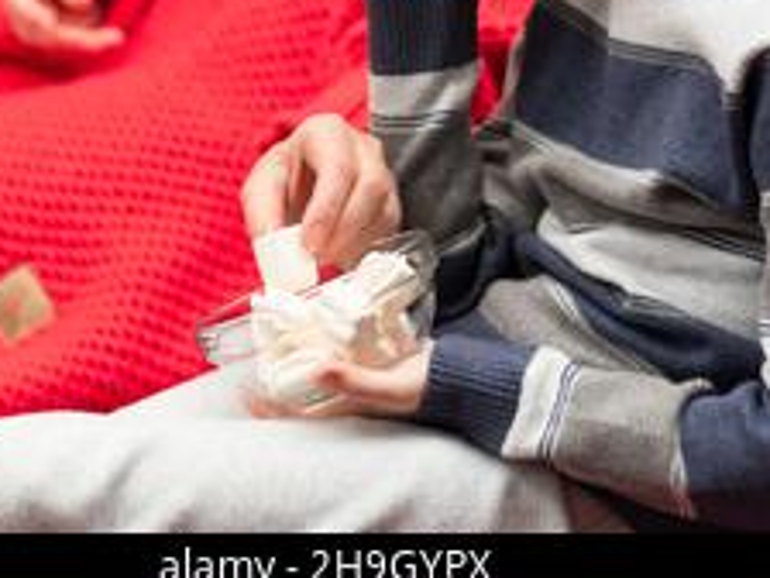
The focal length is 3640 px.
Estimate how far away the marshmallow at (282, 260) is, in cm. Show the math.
Edge pixels: (277, 229), (294, 295)
Real size: about 3.5 cm
Size in pixels = sqrt((294 - 277)^2 + (295 - 229)^2) = 68 px
Depth = focal length * real size / size in pixels = 3640 * 3.5 / 68 = 187.4 cm
